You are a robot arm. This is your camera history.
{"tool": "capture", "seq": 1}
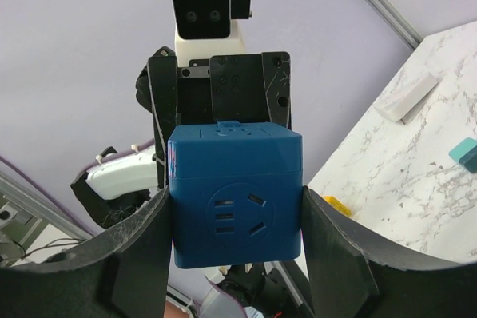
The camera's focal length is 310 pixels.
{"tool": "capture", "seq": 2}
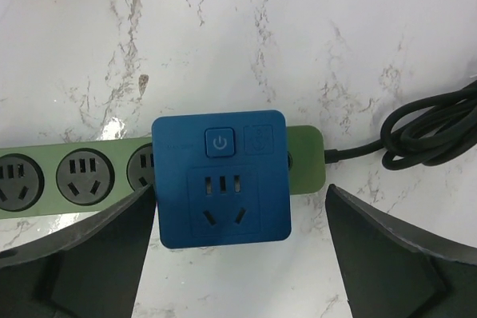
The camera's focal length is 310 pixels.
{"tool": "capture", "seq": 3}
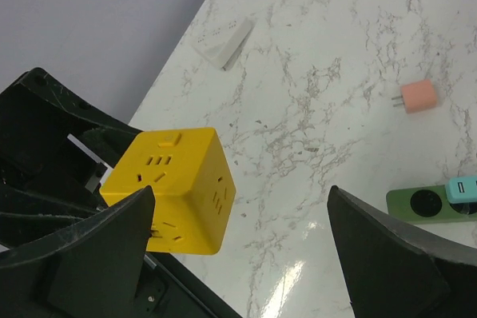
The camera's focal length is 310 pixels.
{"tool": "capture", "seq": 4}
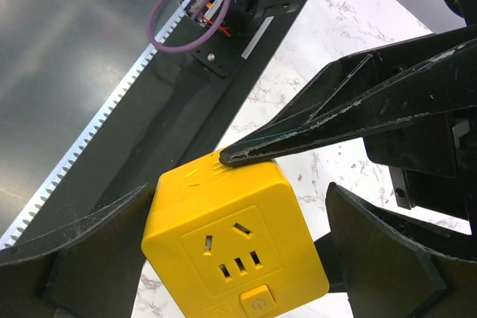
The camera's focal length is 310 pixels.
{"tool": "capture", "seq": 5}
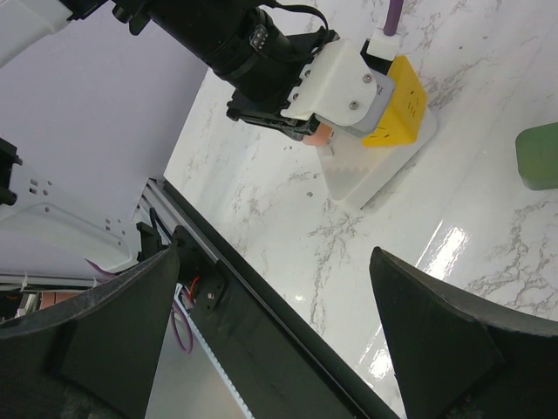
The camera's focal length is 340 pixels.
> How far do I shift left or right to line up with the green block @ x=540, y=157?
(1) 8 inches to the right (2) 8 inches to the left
1
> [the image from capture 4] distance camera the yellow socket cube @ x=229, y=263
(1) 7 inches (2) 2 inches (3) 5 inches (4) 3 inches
3
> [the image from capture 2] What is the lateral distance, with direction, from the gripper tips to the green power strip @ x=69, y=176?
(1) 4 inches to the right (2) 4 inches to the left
2
